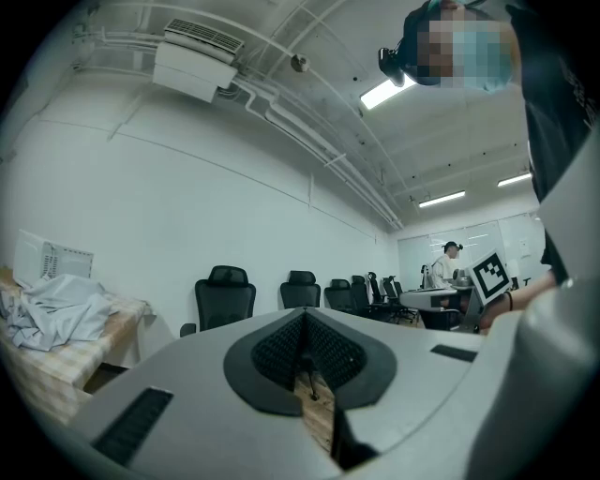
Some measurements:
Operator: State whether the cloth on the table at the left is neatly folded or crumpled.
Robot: The cloth is crumpled in a loose heap.
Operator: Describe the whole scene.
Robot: A wide-angle view shows a white-walled room with black office chairs lined up along the wall and pipes and an air-conditioning unit overhead. A table with a checked cover and a pile of pale fabric stands at the left, while a person with a blurred face leans in at the right near a black-and-white square marker. Another person in light clothing is in the background, and parts of a grey gripper fill the foreground.
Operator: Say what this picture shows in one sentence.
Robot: The picture shows a fisheye view from a gripper-mounted camera in an office-like room with black chairs and two people.
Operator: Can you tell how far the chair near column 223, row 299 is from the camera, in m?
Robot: around 1.03 meters
